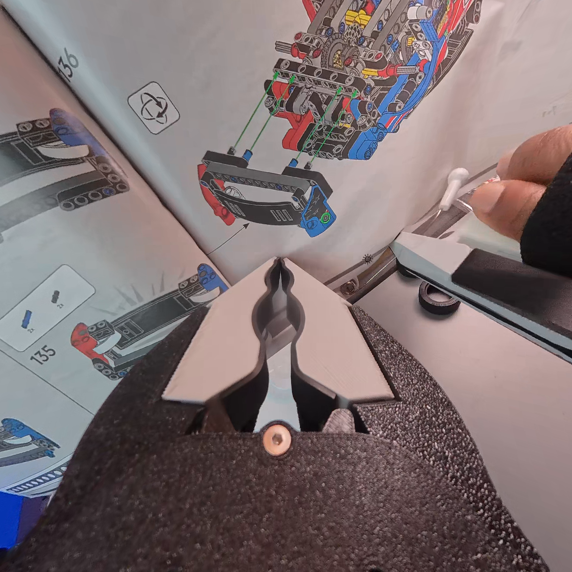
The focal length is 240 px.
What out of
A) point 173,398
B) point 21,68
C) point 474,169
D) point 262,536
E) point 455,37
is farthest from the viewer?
point 474,169

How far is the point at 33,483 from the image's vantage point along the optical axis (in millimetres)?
166

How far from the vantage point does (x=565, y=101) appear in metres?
0.152

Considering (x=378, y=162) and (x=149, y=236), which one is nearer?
(x=149, y=236)

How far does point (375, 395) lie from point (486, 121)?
0.617 feet

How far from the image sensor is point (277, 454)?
0.050 meters

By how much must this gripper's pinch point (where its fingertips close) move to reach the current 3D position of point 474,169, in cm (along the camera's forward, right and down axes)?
(0.7, 12.5, -6.3)

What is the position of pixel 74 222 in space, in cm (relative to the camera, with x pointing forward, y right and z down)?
(10.5, -9.2, -2.8)

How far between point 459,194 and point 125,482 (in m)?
0.211

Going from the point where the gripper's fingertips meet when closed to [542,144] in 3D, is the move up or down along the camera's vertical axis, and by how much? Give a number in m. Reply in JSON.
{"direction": "up", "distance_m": 0.035}

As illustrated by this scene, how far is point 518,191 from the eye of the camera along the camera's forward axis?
8.6 cm

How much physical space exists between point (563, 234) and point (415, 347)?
235mm

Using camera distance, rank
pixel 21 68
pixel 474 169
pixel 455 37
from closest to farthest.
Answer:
pixel 21 68, pixel 455 37, pixel 474 169

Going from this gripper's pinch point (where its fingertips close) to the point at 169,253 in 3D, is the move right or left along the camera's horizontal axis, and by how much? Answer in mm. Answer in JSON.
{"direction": "left", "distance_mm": 59}

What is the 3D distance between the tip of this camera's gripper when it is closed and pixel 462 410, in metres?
0.230

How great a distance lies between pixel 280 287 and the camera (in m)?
0.141

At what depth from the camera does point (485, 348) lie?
249mm

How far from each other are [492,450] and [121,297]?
0.309m

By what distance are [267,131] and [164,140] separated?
0.048m

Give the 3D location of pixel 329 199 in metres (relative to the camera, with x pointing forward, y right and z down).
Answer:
(0.137, 0.025, -0.049)

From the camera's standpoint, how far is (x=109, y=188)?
0.108 metres

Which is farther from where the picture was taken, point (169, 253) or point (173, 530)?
point (169, 253)

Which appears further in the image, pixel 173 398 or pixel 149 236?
pixel 149 236

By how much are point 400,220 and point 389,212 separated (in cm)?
1.1

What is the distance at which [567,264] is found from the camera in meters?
0.067

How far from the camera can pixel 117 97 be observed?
98 millimetres

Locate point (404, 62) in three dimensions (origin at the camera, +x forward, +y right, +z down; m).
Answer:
(0.124, 0.061, -0.116)
